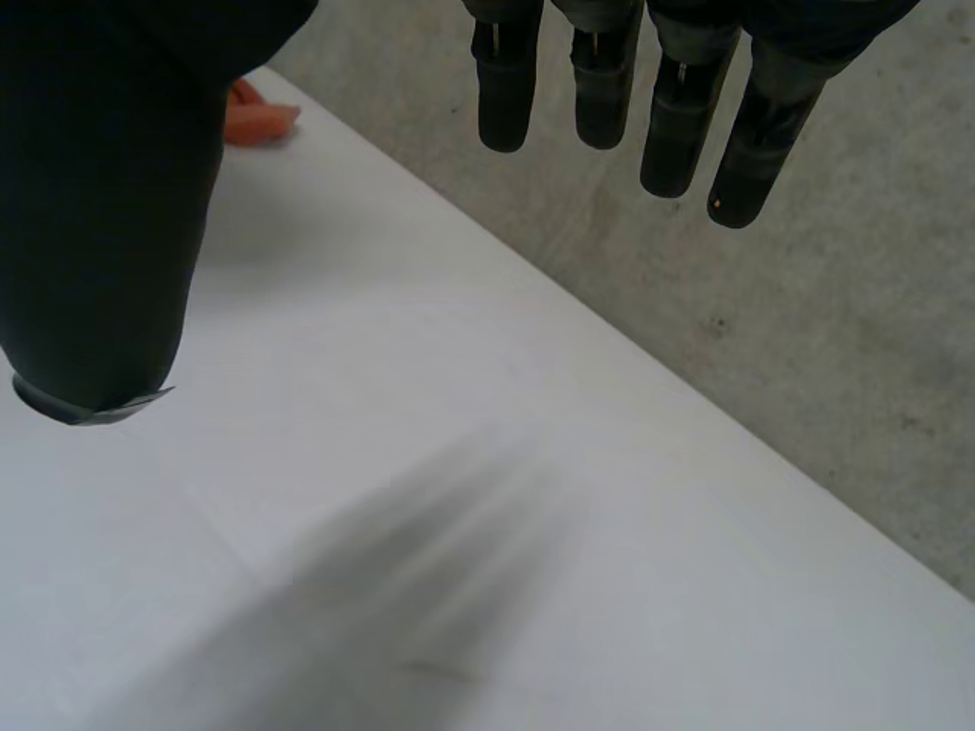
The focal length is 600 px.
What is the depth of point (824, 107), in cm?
56.2
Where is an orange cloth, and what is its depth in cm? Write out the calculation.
Position in the image: (259, 108)
Edges: (243, 147), (266, 100)
Span in the image = √((266 - 243)² + (147 - 100)²) = 52 px
Actual span ≈ 5.5 cm
Depth = focal length × actual span / span in the image = 600 × 5.5 / 52 = 63.5 cm
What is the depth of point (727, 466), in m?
0.556
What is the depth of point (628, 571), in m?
0.369
